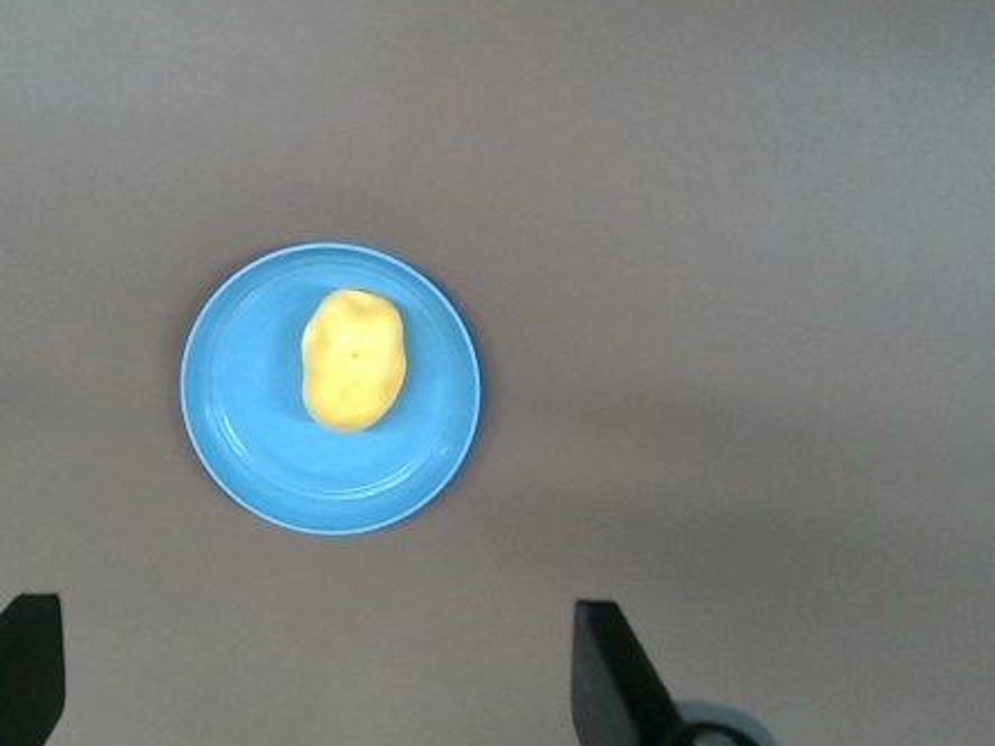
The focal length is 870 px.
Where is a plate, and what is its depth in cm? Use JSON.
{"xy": [310, 478], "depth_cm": 60.2}
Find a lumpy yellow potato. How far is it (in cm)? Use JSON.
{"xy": [355, 355], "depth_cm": 53.9}
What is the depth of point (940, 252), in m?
0.57
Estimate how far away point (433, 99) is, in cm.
56.5
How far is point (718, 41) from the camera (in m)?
0.55
